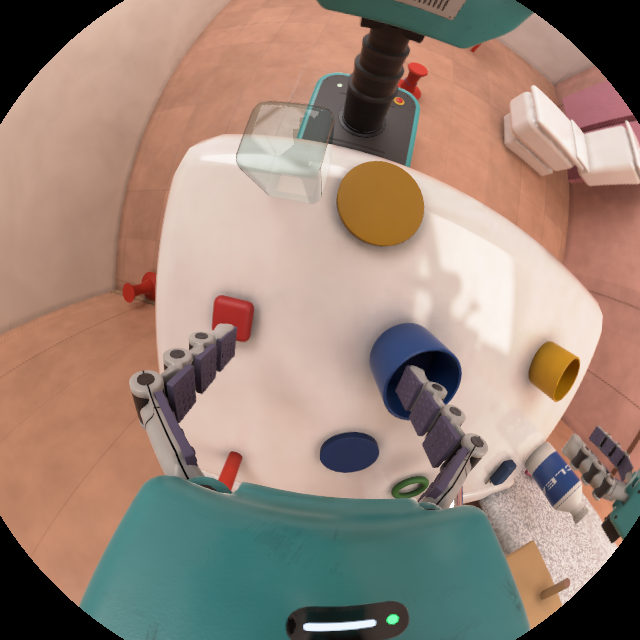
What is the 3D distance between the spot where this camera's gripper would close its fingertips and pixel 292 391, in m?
0.087

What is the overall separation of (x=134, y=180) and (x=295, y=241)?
1609 mm

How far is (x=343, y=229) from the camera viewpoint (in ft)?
0.563

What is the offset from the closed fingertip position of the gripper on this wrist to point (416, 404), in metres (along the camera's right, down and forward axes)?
(0.057, 0.023, -0.027)

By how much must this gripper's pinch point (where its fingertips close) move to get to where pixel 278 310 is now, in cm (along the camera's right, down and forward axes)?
(-3.6, -3.6, 4.6)

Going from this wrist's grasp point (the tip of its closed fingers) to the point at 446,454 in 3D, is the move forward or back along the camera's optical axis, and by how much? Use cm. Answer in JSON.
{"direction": "back", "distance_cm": 6.5}

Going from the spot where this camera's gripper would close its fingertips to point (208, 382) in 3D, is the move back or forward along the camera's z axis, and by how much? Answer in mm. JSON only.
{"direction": "back", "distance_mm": 41}

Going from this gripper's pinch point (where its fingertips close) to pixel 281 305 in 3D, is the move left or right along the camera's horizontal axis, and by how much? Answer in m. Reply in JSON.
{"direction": "left", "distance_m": 0.034}

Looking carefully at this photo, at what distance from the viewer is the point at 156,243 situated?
1.035 metres

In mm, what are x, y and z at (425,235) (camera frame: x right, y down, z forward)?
(91, -73, 170)

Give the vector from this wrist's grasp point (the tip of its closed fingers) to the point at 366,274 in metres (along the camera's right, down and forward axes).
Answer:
(0.038, -0.066, 0.035)

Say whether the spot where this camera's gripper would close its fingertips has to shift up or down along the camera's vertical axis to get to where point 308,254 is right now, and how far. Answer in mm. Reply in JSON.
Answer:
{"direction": "up", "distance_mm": 81}

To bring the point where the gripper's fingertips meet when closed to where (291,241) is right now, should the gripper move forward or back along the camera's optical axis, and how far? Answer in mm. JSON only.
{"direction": "forward", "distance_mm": 28}

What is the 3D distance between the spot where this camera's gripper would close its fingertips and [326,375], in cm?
6.9

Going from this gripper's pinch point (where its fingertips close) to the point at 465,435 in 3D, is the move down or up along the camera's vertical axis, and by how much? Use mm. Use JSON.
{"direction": "down", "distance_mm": 26}

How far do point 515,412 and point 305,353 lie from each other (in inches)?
13.10

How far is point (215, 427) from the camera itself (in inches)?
9.39

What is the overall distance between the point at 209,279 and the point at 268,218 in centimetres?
7.6

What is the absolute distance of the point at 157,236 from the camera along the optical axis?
1.023 m

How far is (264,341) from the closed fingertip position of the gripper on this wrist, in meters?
0.075
